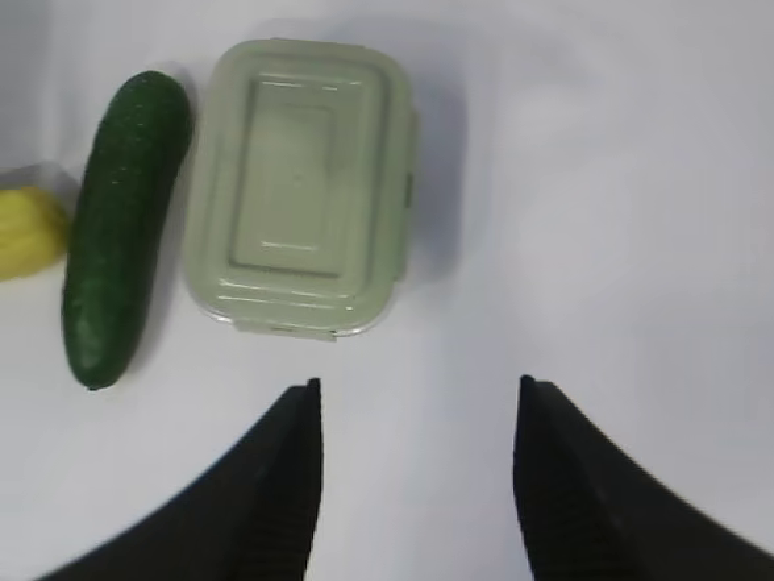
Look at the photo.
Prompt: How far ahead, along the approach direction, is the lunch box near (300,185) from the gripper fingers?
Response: Roughly 205 millimetres.

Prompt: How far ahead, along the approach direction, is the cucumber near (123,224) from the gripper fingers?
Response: Roughly 221 millimetres.

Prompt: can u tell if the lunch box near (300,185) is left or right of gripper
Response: Left, no doubt.

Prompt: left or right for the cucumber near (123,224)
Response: Left, no doubt.

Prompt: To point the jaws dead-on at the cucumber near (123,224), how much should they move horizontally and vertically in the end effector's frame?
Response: Shift 146 millimetres to the left and 33 millimetres down.

